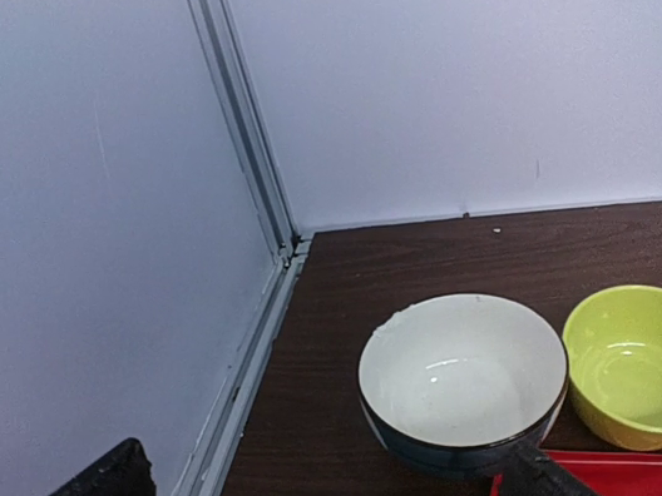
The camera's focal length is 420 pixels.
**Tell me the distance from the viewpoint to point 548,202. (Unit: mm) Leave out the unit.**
451

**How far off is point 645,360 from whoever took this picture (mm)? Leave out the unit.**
225

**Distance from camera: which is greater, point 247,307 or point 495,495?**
point 247,307

